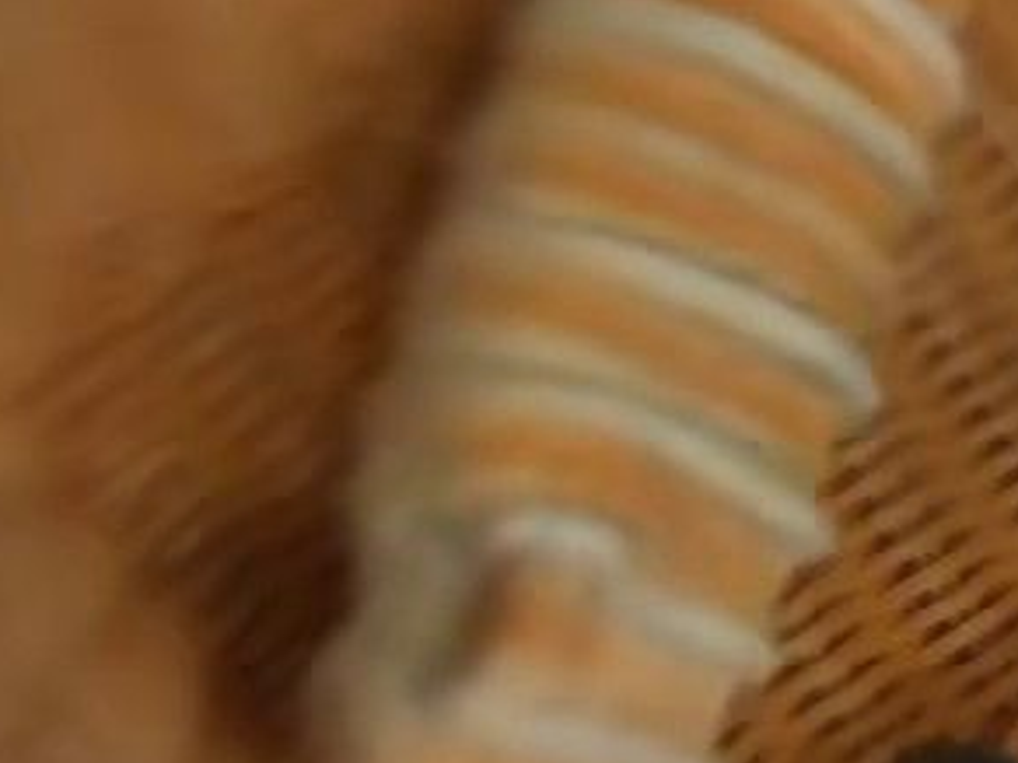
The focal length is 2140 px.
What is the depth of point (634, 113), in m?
0.268
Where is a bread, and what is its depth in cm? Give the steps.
Pixel: (624, 386)
Opposite edges: (412, 279), (854, 426)
Apparent span = √((854 - 412)² + (426 - 279)²) = 466 px
True span ≈ 6.1 cm
Distance from the camera = focal length × true span / apparent span = 2140 × 6.1 / 466 = 28.0 cm
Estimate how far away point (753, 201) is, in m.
0.270
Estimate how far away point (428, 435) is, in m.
0.262
